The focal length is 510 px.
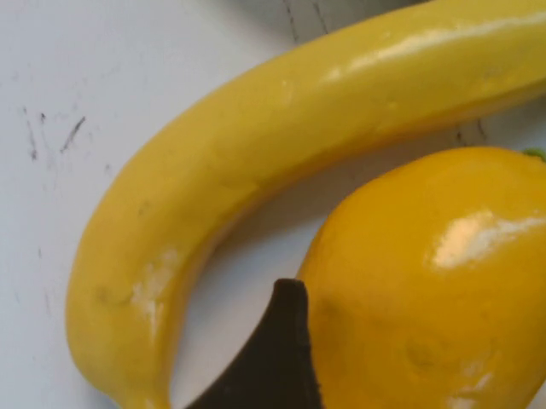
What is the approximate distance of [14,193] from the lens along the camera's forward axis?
0.188 metres

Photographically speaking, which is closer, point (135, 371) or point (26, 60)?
point (135, 371)

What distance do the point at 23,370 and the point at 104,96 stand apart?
0.103 m

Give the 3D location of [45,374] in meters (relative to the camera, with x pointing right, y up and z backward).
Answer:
(-0.080, -0.059, -0.187)

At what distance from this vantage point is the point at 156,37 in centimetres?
17.5

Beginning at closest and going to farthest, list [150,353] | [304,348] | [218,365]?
1. [304,348]
2. [150,353]
3. [218,365]

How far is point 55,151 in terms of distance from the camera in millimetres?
185

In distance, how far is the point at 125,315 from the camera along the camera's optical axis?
14.4cm

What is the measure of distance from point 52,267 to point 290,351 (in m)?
0.135

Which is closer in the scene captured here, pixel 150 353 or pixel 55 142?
pixel 150 353

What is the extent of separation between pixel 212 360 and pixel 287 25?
0.115m

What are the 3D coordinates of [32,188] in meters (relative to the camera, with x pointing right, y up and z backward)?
(-0.085, 0.008, -0.187)

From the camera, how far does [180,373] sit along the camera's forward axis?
180 mm

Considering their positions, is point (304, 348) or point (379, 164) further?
point (379, 164)

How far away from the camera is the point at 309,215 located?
0.171m

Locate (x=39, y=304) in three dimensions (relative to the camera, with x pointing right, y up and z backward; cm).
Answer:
(-8.3, -3.4, -18.7)

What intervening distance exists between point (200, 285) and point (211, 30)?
0.086m

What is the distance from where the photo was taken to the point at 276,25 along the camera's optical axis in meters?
0.168

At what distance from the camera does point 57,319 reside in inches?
7.30

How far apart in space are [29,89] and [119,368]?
0.348 feet

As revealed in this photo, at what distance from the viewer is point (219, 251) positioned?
0.177 m

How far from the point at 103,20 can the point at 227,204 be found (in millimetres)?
88

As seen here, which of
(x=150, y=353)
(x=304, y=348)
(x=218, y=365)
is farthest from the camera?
(x=218, y=365)
